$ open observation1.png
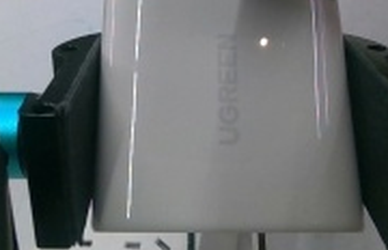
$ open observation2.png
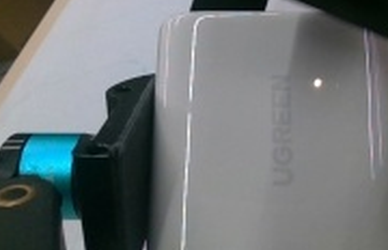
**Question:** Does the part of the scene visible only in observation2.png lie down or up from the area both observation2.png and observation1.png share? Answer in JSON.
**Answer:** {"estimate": "up"}

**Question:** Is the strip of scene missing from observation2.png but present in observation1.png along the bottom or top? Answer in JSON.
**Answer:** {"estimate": "bottom"}

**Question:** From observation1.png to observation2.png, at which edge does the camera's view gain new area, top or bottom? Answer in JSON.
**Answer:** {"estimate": "top"}

